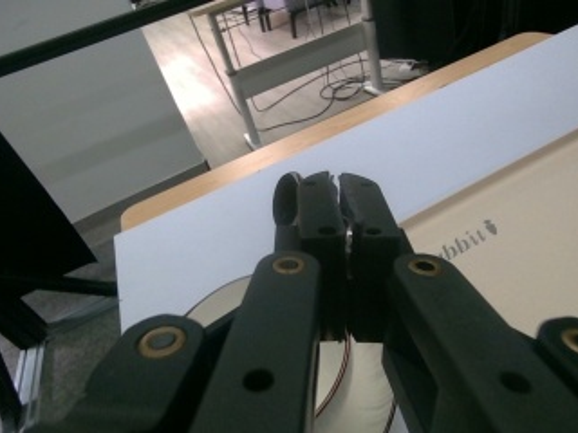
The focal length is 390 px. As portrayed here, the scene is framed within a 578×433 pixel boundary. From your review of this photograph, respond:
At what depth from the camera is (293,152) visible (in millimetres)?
596

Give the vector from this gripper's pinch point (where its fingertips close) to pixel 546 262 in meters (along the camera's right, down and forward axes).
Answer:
(0.195, 0.041, 0.194)

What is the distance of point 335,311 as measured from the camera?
91 millimetres

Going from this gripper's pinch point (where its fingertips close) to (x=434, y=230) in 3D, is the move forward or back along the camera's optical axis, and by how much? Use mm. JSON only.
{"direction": "forward", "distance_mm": 253}

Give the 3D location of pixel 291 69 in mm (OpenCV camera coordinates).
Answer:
(16, -761, 2028)

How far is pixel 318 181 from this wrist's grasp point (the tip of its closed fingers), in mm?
17

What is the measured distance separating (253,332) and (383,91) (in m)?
2.388

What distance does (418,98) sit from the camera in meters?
0.632

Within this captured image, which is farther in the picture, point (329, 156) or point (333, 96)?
point (333, 96)

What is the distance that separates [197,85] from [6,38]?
1.969 m

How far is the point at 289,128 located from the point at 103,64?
101.4cm

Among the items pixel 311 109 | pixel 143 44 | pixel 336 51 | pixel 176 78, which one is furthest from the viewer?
pixel 176 78

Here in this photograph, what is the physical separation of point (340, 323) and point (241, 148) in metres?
2.160

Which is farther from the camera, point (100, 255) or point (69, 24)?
point (100, 255)

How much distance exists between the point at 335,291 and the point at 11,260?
4.853 feet

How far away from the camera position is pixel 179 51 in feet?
14.167

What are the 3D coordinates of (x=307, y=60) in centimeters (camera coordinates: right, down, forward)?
(10.1, -81.5, 204.1)

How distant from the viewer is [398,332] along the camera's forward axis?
80 millimetres

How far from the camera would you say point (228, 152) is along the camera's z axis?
2195 millimetres

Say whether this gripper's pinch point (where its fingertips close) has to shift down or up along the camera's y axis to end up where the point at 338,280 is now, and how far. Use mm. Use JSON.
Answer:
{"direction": "down", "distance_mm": 19}

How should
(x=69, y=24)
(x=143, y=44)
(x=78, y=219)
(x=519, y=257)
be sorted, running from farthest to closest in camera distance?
(x=78, y=219)
(x=143, y=44)
(x=69, y=24)
(x=519, y=257)

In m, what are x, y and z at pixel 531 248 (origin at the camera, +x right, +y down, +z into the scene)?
(0.203, 0.026, 0.316)

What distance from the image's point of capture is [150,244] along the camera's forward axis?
0.468 meters

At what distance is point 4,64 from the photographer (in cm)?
93.0

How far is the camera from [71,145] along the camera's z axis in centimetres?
168.6

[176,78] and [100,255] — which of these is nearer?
[100,255]

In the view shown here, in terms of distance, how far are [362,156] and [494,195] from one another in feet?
0.577
